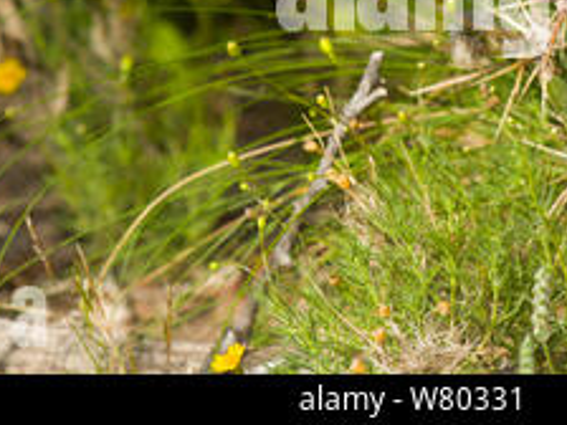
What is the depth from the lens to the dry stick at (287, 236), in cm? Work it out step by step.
Edges: (383, 60), (215, 370)
Physical span across the view ~ 7.8 cm
Apparent span = sqrt((383 - 215)**2 + (370 - 60)**2) = 353 px
Focal length ~ 3590 px
Distance from the camera = focal length * physical span / apparent span = 3590 * 7.8 / 353 = 79.3 cm
